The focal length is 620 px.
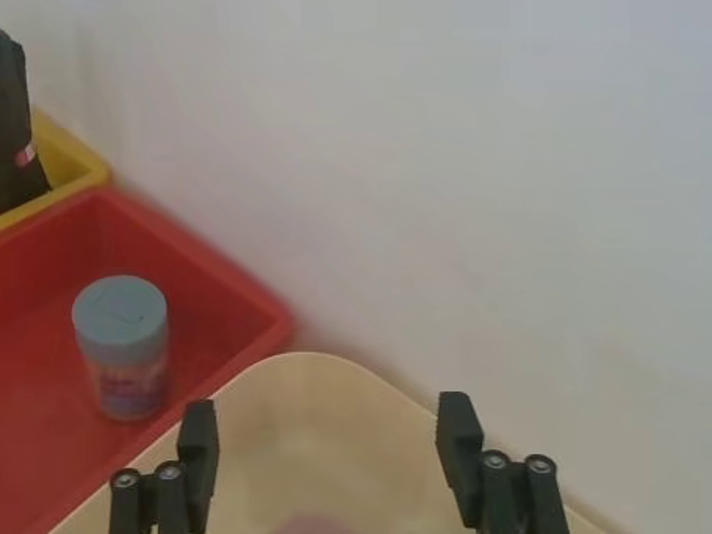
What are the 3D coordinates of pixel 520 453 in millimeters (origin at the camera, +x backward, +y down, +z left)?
(-313, 94, -83)

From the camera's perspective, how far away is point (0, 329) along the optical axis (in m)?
0.38

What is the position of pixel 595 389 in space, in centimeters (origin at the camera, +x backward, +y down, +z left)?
(-27.1, 5.3, -10.3)

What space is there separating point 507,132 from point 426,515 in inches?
8.52

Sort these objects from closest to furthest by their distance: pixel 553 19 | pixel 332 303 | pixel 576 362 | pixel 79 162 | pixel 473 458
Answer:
pixel 473 458
pixel 553 19
pixel 576 362
pixel 332 303
pixel 79 162

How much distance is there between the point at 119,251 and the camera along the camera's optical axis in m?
0.41

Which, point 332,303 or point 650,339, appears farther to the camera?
point 332,303

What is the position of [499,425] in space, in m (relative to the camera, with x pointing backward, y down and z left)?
(-0.316, 0.081, -0.073)

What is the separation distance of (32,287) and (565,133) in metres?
0.33

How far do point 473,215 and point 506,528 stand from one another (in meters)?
0.15

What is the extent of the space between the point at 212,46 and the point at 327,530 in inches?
10.45

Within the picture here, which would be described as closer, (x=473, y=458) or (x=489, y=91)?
(x=473, y=458)

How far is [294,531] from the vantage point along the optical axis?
0.33 meters

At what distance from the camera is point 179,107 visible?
0.35 m

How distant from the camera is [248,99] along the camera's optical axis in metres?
0.32

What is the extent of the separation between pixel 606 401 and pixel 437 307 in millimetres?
86

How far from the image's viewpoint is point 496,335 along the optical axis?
0.960 ft

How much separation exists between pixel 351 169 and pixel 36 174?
0.22m

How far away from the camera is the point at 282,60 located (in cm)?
29.1

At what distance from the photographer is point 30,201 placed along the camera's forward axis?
0.39m

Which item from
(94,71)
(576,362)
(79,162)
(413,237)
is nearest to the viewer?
(576,362)

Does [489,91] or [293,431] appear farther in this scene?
[293,431]

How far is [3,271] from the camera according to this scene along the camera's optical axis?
1.179ft
